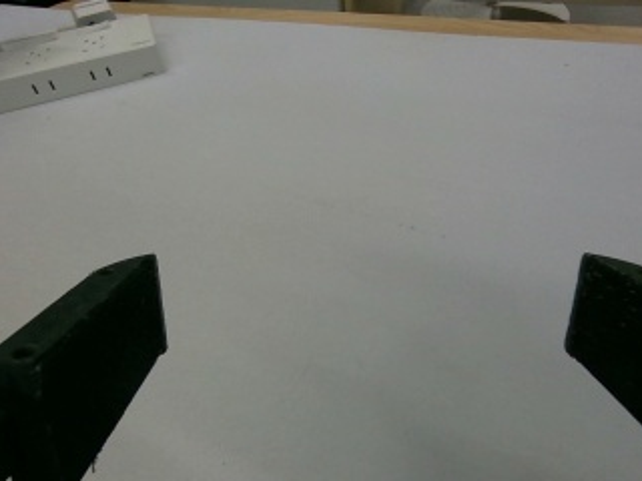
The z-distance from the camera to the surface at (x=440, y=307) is 17 cm.
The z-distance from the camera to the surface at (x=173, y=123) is 30 cm.
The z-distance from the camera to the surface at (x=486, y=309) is 17 cm.
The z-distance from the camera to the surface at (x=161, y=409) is 15 cm.
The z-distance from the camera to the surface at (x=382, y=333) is 17 cm.
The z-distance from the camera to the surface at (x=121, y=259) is 21 cm.
